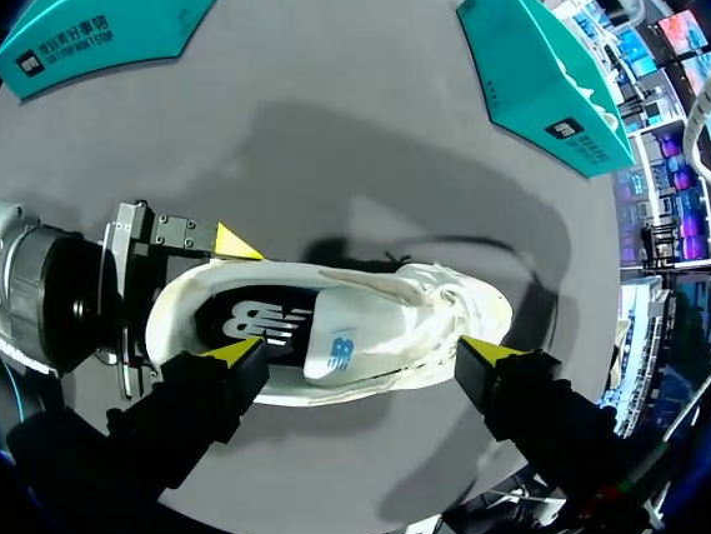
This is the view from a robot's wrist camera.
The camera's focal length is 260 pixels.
Could you check which is nearer to the camera, the insole @ x=258, y=322 or the spot at x=419, y=420?
The insole @ x=258, y=322
The spot at x=234, y=186 is less than 6 inches from camera, true? Return a boolean.
False
the spot at x=480, y=190 or the spot at x=243, y=78 nearer to camera
The spot at x=243, y=78
Is the spot at x=336, y=209 or the spot at x=410, y=350 the nearer one?
The spot at x=410, y=350
Distance, the spot at x=419, y=420 to the insole @ x=258, y=322 in inches?
8.2 inches
